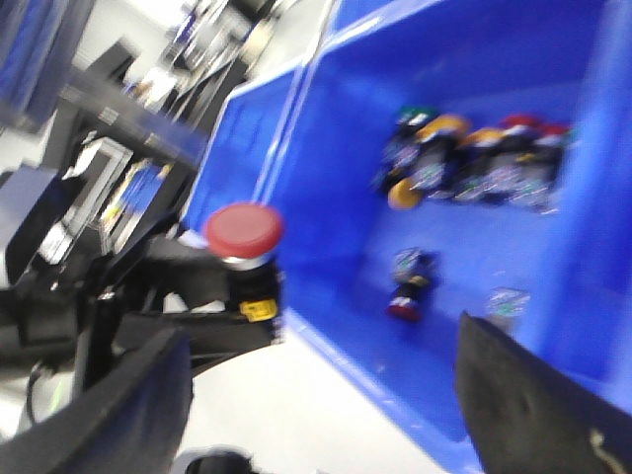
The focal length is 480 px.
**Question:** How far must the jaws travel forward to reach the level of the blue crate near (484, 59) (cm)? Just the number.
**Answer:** 41.5

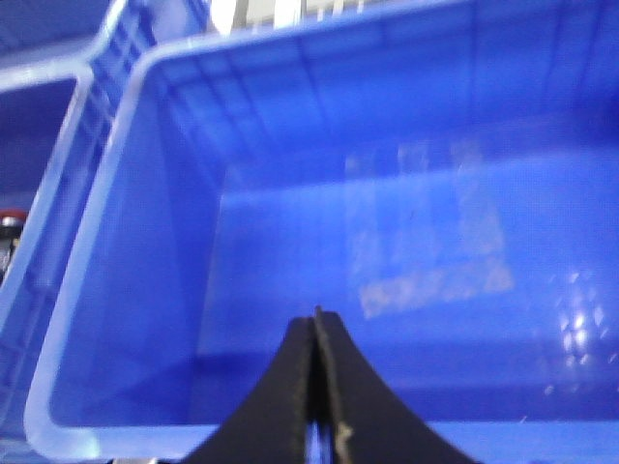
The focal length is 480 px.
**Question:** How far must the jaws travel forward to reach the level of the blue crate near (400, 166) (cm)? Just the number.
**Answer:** 37.8

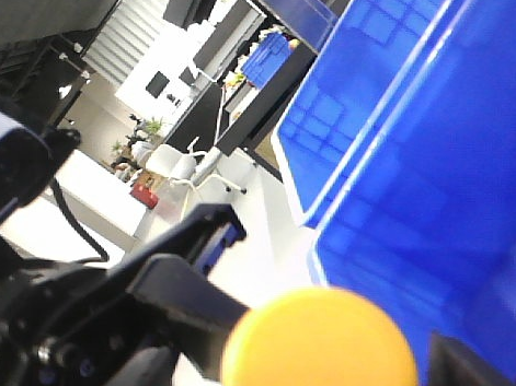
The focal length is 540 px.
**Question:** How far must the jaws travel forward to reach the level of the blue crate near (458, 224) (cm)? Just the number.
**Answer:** 34.6

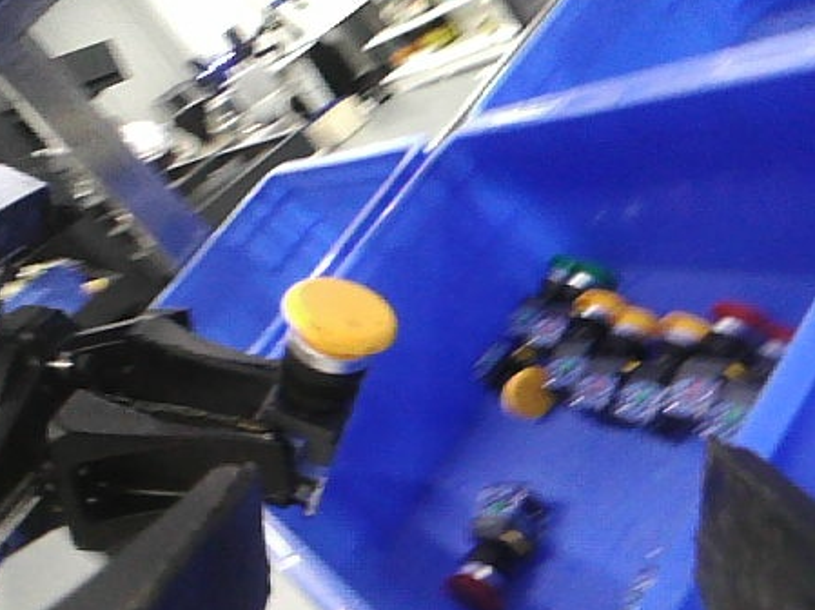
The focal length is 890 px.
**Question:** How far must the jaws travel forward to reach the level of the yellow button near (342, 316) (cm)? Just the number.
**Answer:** 16.6

